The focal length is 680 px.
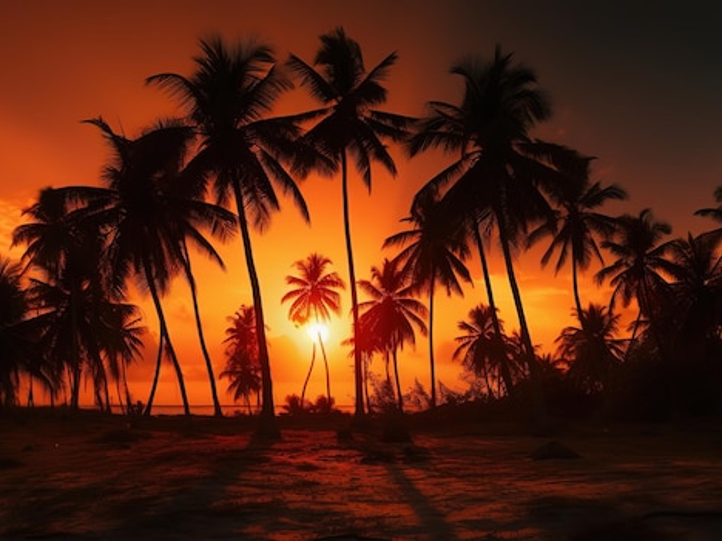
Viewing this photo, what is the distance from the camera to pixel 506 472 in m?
12.3

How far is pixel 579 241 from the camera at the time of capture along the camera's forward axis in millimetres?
34248

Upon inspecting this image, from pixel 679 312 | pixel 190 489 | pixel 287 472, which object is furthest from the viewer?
pixel 679 312

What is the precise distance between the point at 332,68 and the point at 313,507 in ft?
66.9

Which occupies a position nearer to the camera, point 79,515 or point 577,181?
point 79,515

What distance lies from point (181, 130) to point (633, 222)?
973 inches

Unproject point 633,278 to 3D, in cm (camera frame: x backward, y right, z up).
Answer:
(-3691, 1443, -41)

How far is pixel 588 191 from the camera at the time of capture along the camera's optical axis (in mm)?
34680

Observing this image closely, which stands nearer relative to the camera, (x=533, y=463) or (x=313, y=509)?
(x=313, y=509)

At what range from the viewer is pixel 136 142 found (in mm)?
23372

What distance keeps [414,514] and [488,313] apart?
4584 cm

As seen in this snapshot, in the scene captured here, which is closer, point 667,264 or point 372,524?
point 372,524

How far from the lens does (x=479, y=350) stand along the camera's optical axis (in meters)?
51.4

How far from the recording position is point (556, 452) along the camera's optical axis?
14471mm

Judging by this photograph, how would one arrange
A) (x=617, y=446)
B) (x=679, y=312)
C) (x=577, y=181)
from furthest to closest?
(x=679, y=312), (x=577, y=181), (x=617, y=446)

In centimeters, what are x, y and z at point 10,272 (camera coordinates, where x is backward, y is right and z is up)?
(-3924, -2061, -9)

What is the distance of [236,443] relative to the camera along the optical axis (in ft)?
68.1

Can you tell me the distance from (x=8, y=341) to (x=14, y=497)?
26490 millimetres

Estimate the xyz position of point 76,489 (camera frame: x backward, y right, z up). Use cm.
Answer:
(-1053, -447, -344)

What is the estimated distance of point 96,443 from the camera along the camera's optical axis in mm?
20530

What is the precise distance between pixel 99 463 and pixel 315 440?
8186 millimetres

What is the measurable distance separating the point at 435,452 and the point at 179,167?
13734mm

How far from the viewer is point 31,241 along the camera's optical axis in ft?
114
